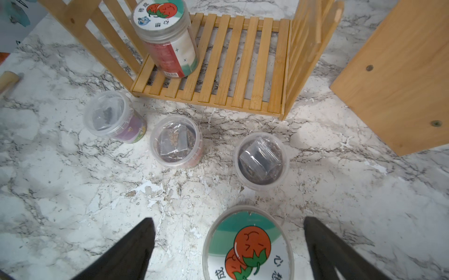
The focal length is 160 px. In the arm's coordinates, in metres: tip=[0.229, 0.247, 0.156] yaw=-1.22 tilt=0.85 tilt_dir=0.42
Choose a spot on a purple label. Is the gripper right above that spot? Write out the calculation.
Purple label: pixel (132, 128)
Spot straight below the gripper: (231, 220)
Gap right in the image ≈ -0.162 m
Gap up in the image ≈ 0.120 m
Image right, in the arm's axes = (cos(yaw), sin(yaw)) = (cos(-1.22), sin(-1.22)) = (0.344, -0.939)
Image up, in the arm's axes = (-sin(yaw), cos(yaw)) = (0.939, 0.344)
Move = gap right × image right + gap up × image up = -0.162 × (0.344, -0.939) + 0.120 × (0.939, 0.344) = (0.057, 0.193) m
Target = tip + move = (0.229, 0.247) + (0.057, 0.193) = (0.286, 0.440) m
Length of the move = √(0.057² + 0.193²) = 0.201 m
Lined up (within 0.02 m)? 0.201 ≥ 0.02, so no
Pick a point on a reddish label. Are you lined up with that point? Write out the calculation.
Reddish label: pixel (167, 59)
Spot straight below the gripper: (231, 220)
Gap right in the image ≈ -0.105 m
Gap up in the image ≈ 0.219 m
Image right, in the arm's axes = (cos(yaw), sin(yaw)) = (cos(-1.22), sin(-1.22)) = (0.344, -0.939)
Image up, in the arm's axes = (-sin(yaw), cos(yaw)) = (0.939, 0.344)
Move = gap right × image right + gap up × image up = -0.105 × (0.344, -0.939) + 0.219 × (0.939, 0.344) = (0.170, 0.174) m
Target = tip + move = (0.229, 0.247) + (0.170, 0.174) = (0.399, 0.421) m
Length of the move = √(0.170² + 0.174²) = 0.243 m
Lined up (within 0.02 m)? 0.243 ≥ 0.02, so no
